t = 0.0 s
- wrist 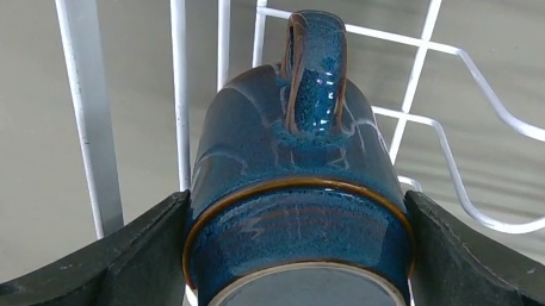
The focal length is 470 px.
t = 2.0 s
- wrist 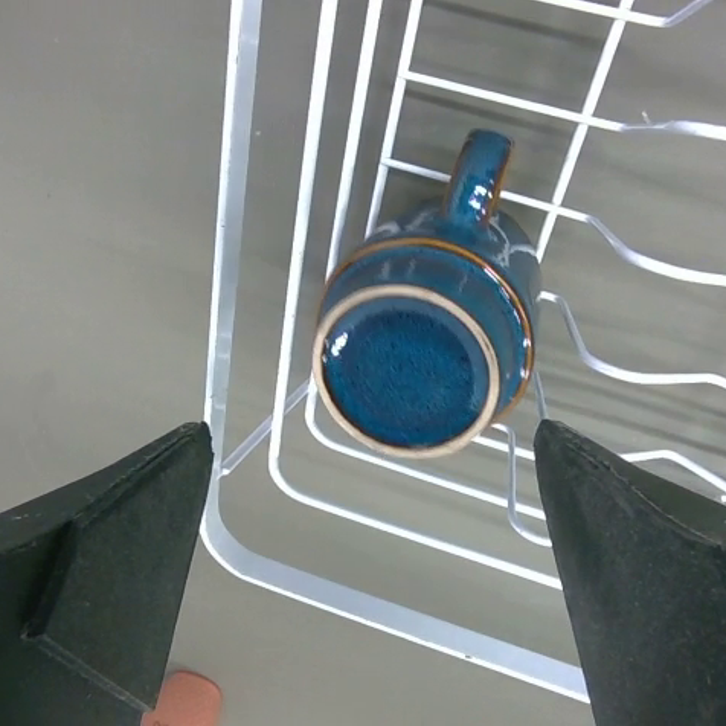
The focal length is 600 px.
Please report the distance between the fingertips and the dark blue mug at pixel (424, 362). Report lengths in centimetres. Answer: Approximately 2.3 centimetres.
